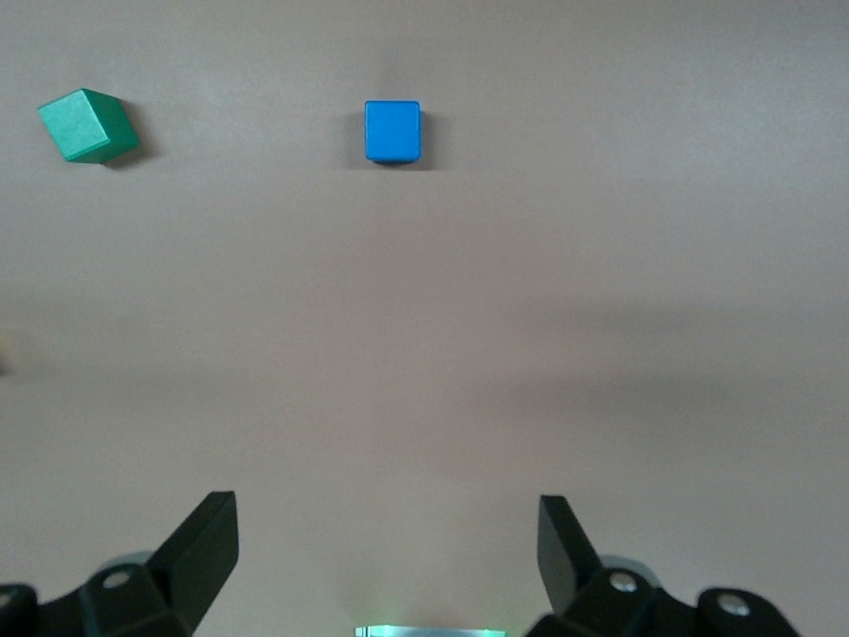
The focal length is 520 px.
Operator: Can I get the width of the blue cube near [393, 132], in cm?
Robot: 5.1 centimetres
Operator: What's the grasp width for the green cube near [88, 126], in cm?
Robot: 6.9 centimetres
